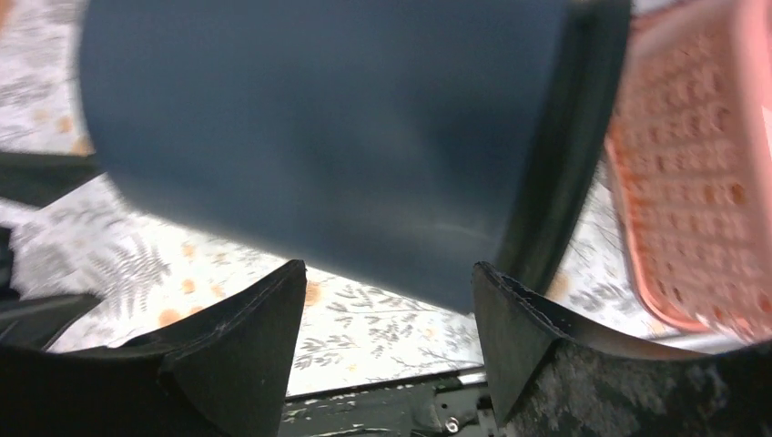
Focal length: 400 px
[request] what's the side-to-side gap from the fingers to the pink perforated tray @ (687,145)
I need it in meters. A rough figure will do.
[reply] Maybe 0.20m to the right.
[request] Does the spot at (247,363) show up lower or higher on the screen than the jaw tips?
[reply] In the camera image, the spot at (247,363) appears lower than the jaw tips.
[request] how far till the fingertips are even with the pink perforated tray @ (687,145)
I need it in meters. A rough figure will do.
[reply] Approximately 0.12m.
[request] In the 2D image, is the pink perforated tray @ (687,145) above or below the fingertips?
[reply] In the 2D image, the pink perforated tray @ (687,145) is above the fingertips.
